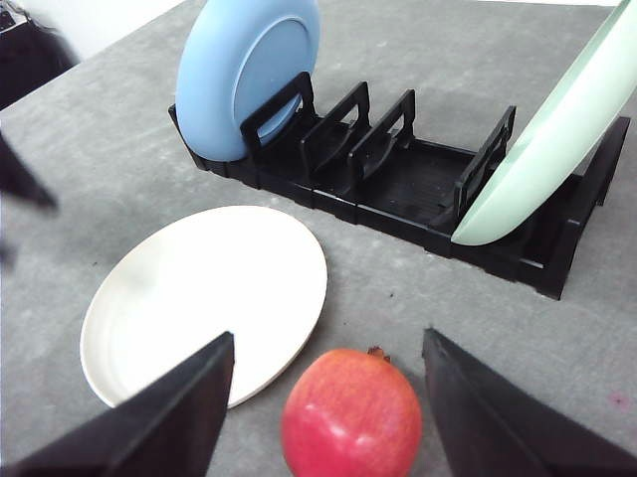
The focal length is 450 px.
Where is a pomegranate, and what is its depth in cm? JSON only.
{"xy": [350, 421], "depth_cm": 22.4}
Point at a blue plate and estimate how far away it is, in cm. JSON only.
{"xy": [249, 47], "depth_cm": 37.2}
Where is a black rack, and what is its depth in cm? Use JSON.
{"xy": [383, 179], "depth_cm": 43.7}
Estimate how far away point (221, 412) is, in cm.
11.2
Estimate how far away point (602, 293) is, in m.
0.319
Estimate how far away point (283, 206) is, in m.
0.452
